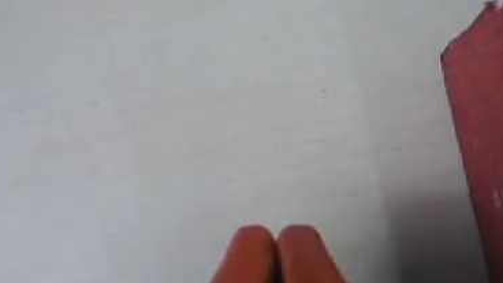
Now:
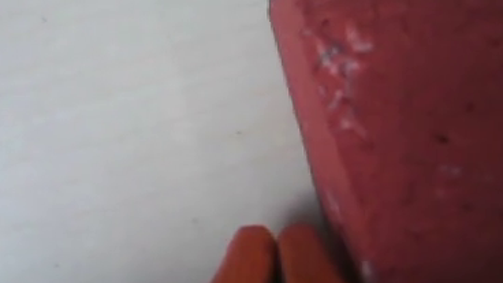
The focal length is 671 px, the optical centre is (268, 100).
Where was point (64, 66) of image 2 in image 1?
[331, 119]
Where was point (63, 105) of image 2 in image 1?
[327, 149]
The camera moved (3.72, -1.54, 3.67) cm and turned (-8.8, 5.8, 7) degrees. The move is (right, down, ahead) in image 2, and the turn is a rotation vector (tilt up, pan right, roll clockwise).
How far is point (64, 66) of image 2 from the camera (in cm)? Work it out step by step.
In image 1: (331, 119)
Lens distortion: small
Corrected for the turn = (331, 119) rotated by (8.8, -5.8, -7) degrees = (259, 12)
Shift in x = 259 − 64 = 195 px
Pixels from centre = 259 − 268 = -9 px
Depth = (focal length × move right − pixels from centre × move ahead) / shift = (671 × 3.72 − (-9) × 3.67) / 195 = (2496.12 − (-33.03)) / 195 = 2529.15 / 195 = 13.0 cm
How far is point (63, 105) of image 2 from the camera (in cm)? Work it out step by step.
In image 1: (327, 149)
Lens distortion: small
Corrected for the turn = (327, 149) rotated by (8.8, -5.8, -7) degrees = (258, 43)
Shift in x = 258 − 63 = 195 px
Pixels from centre = 258 − 268 = -10 px
Depth = (focal length × move right − pixels from centre × move ahead) / shift = (671 × 3.72 − (-10) × 3.67) / 195 = (2496.12 − (-36.7)) / 195 = 2532.82 / 195 = 13.0 cm
